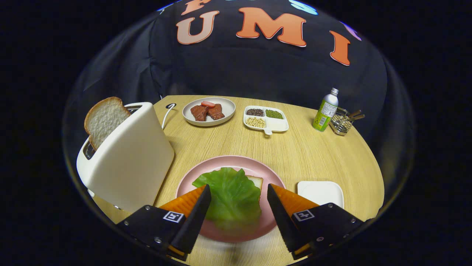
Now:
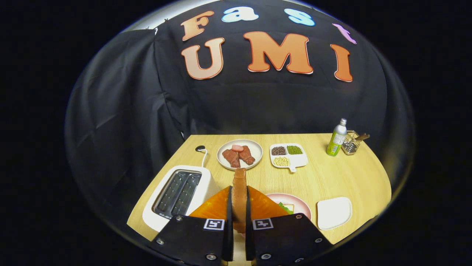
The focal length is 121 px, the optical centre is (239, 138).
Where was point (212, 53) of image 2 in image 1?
[204, 23]
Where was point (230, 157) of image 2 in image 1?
[197, 112]
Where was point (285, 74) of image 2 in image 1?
[275, 43]
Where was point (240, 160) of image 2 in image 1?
[207, 116]
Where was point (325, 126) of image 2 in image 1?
[314, 102]
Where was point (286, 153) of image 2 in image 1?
[263, 115]
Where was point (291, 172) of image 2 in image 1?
[265, 136]
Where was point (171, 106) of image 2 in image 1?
[154, 70]
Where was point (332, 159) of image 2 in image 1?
[319, 134]
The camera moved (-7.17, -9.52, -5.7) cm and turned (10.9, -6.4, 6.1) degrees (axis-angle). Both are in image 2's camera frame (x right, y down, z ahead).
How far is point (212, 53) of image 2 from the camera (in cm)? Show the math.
Match in image 1: (204, 23)
Lens distortion: too large to triangulate
Depth by eye ≈ 53.0 cm
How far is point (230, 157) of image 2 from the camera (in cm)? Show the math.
Match in image 1: (197, 112)
Lens distortion: too large to triangulate
Depth by eye ≈ 49.5 cm
